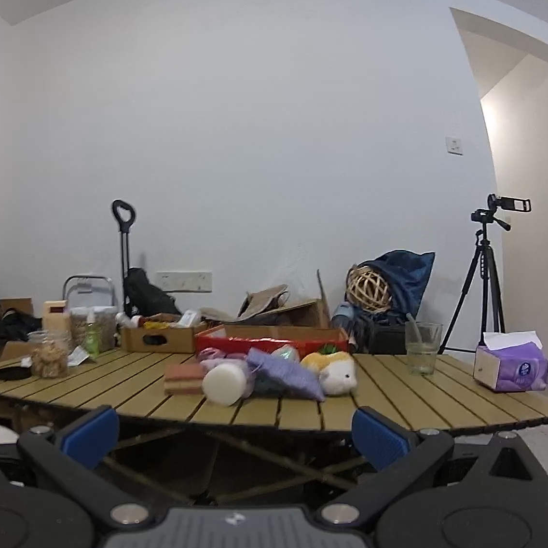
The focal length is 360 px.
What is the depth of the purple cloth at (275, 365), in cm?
57.2
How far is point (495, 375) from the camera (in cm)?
51.4
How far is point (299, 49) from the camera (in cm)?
140.3
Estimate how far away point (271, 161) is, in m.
1.480
